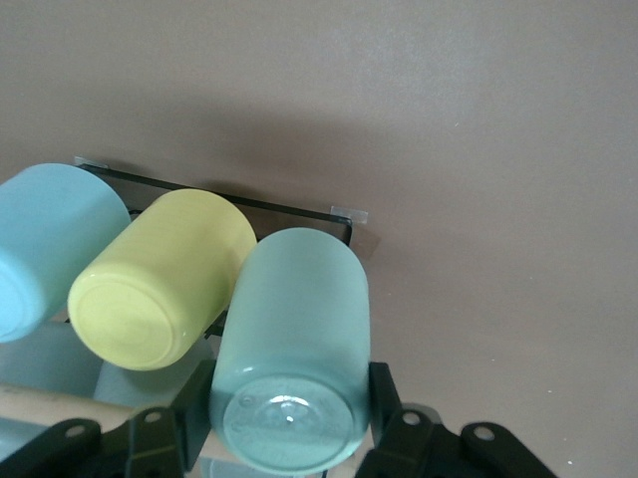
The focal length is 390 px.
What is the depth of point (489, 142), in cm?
28.7
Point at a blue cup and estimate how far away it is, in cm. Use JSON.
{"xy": [45, 250], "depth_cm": 17.9}
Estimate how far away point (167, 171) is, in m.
0.306
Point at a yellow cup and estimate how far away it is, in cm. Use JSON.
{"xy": [159, 284], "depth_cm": 16.1}
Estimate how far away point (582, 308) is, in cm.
33.5
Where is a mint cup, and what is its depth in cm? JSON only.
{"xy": [293, 338], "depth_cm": 12.8}
